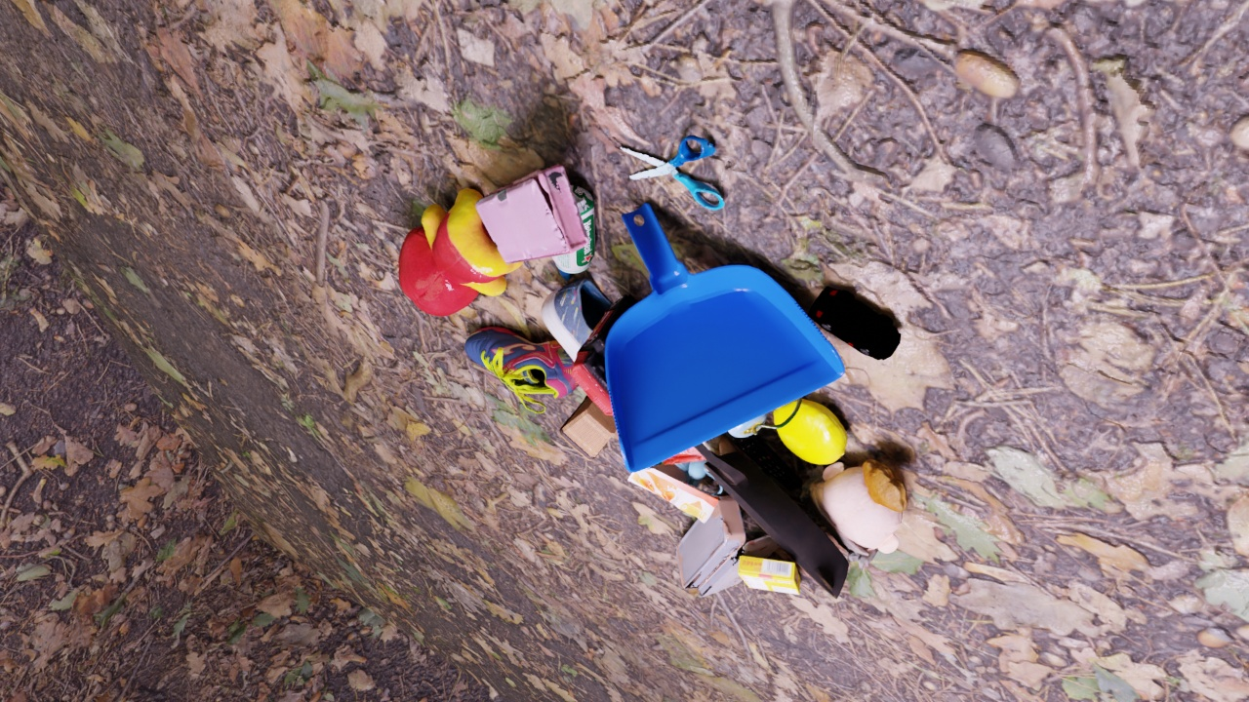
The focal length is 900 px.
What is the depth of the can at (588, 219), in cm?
103.0
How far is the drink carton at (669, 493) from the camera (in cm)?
124.2
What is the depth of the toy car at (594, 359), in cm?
103.1
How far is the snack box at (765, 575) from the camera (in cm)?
126.0
